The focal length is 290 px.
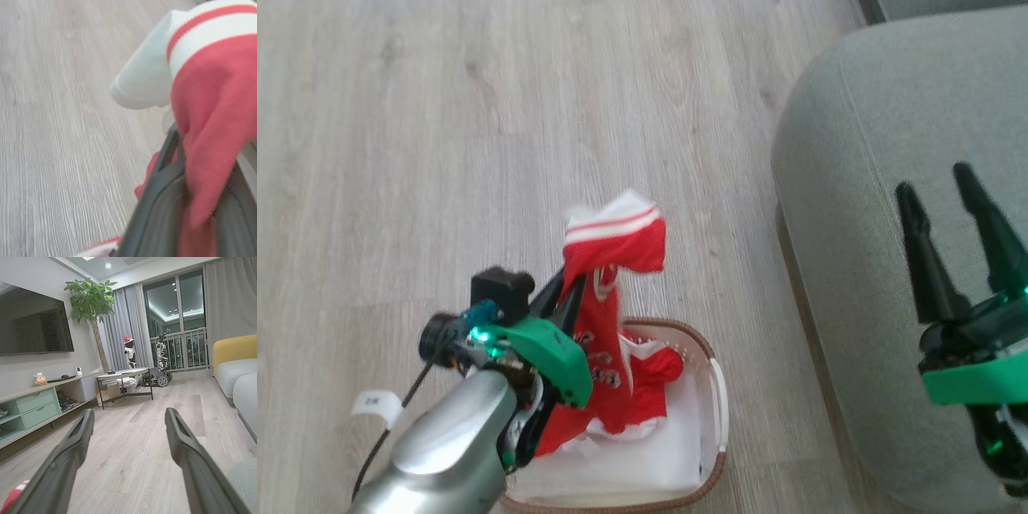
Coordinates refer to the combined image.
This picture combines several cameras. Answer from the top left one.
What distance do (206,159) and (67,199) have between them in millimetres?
559

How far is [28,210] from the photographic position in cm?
59.6

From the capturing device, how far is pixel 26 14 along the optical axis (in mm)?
1023

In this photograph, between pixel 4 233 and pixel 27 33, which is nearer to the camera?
pixel 4 233

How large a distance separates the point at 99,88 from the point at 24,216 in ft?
1.140

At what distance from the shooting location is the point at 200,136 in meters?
0.078

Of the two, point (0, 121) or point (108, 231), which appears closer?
point (108, 231)

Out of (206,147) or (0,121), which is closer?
(206,147)

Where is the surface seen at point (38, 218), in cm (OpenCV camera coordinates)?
(-15.5, 15.9, 58.7)

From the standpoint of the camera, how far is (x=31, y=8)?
1.048 m

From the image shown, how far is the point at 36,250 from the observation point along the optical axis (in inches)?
21.72

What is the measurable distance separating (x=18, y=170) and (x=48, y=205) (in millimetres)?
107

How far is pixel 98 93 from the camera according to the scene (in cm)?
78.2

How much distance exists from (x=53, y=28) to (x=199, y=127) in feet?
3.230

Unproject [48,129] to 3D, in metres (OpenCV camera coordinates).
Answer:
(-0.175, -0.001, 0.712)

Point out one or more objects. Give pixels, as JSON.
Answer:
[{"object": "clothing", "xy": [242, 79]}]

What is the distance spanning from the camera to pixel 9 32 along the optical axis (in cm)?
94.9

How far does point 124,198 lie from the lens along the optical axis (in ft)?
1.972
